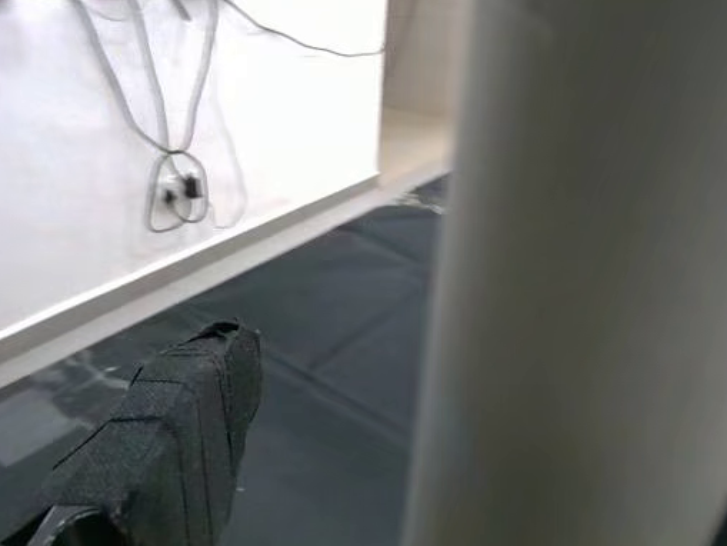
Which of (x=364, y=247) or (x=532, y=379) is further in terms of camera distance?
(x=364, y=247)

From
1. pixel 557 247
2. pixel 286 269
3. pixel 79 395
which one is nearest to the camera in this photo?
pixel 557 247

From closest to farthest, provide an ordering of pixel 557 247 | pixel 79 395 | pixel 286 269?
pixel 557 247, pixel 79 395, pixel 286 269

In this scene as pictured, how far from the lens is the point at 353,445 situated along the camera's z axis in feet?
1.234

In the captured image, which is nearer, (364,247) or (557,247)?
(557,247)

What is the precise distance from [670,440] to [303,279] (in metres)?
0.498

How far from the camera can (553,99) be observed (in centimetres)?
6.5

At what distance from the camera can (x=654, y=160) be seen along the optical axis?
0.179 ft

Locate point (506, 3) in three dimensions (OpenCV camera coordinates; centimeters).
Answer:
(1.7, -3.3, 7.0)

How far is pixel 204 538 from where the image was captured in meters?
0.079

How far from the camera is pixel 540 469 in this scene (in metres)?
0.066

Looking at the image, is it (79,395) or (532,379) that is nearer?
(532,379)

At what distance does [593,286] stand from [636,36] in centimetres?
2.8

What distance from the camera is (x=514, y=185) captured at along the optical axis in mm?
64

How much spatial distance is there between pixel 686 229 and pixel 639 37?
0.072ft

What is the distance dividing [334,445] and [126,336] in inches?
7.72

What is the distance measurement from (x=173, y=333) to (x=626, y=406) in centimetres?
44.7

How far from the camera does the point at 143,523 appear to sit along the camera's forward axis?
6.4cm

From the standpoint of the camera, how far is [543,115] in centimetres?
6.4

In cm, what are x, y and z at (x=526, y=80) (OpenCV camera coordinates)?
(1.9, -2.3, 6.7)

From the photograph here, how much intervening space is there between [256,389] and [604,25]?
0.255ft

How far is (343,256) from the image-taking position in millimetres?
594

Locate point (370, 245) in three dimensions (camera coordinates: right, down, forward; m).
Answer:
(0.009, -0.030, 0.619)
